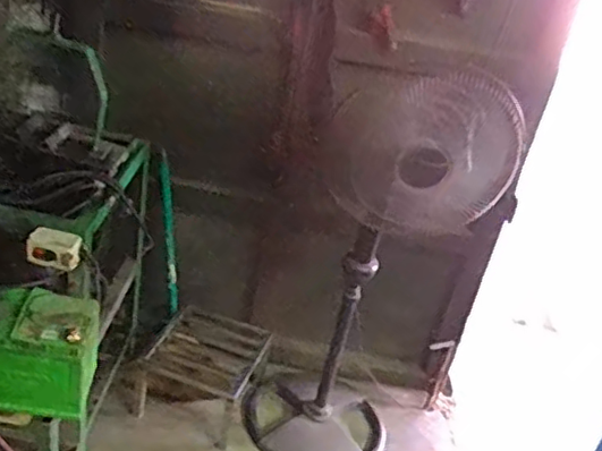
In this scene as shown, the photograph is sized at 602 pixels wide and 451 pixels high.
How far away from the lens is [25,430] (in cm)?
147.1

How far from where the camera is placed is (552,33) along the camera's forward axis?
177.4cm

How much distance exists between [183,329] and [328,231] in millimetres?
560

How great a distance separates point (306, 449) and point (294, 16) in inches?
49.02

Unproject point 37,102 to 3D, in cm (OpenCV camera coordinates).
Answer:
(-78.9, -37.0, 199.9)

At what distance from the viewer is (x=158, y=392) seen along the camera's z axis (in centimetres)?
214.3

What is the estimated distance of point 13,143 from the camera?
1615 mm

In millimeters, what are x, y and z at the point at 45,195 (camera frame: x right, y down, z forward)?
(-609, -72, 1589)

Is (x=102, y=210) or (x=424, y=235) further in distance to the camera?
(x=424, y=235)

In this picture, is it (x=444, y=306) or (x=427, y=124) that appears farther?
(x=444, y=306)

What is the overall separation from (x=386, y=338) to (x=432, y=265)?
293mm

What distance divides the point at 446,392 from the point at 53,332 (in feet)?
5.11

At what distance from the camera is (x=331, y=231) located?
2123 millimetres

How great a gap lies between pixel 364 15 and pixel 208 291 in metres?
0.95

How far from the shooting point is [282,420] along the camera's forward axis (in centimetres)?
217.6

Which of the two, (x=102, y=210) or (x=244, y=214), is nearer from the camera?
(x=102, y=210)

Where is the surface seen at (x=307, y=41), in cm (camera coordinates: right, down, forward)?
(1.4, -49.0, 186.8)

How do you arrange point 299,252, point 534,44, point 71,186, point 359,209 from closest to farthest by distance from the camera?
point 71,186 < point 534,44 < point 359,209 < point 299,252

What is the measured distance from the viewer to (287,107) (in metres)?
2.03

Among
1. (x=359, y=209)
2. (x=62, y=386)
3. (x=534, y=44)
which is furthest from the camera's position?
(x=359, y=209)

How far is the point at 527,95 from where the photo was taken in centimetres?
184.4

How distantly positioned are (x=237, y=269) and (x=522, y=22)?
106.1 cm

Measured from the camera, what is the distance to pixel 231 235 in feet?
7.06
